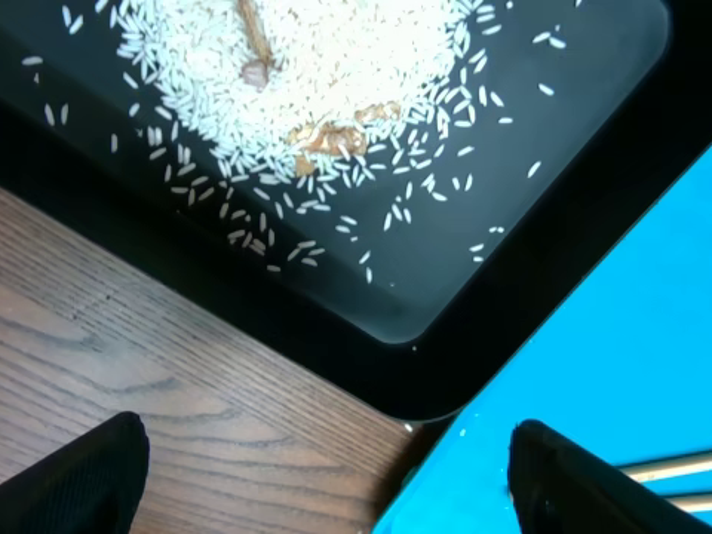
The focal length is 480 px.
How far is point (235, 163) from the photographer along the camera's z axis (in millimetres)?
178

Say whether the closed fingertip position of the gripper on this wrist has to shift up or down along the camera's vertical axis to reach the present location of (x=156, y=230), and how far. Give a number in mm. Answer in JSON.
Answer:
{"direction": "up", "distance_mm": 47}

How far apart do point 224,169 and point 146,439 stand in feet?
0.362

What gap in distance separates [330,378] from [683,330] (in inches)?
6.70

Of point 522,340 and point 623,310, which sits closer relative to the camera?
point 522,340

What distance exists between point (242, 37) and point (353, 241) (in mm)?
84

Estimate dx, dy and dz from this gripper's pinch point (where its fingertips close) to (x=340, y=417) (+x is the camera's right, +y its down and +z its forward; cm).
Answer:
(-0.2, 3.7, 13.2)

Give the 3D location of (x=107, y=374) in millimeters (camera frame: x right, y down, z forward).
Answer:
(-110, 48, 206)

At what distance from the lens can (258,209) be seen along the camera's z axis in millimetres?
185

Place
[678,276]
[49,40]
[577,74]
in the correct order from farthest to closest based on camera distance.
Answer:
[678,276], [577,74], [49,40]

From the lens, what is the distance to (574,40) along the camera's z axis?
177 millimetres

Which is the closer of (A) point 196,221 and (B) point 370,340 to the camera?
(A) point 196,221

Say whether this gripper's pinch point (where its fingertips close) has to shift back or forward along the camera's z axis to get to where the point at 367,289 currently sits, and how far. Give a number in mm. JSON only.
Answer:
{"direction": "forward", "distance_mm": 108}

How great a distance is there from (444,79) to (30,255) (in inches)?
6.84

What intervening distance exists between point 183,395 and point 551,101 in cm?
19.6

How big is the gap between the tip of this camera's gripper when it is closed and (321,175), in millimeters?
112

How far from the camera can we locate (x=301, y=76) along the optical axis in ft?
0.550

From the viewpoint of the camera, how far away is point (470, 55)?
175 mm

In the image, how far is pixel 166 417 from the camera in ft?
0.713

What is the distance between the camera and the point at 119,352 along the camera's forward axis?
0.203m

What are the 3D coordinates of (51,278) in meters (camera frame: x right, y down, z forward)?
(-0.124, 0.005, 0.188)

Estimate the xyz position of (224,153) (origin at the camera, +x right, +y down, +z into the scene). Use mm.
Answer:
(-49, -42, 176)

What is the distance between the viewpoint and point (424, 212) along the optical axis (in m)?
0.194

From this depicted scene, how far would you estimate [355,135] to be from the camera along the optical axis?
179mm

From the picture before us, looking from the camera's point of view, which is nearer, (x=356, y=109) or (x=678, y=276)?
(x=356, y=109)

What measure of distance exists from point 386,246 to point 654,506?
142mm

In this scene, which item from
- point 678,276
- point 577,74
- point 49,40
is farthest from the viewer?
point 678,276
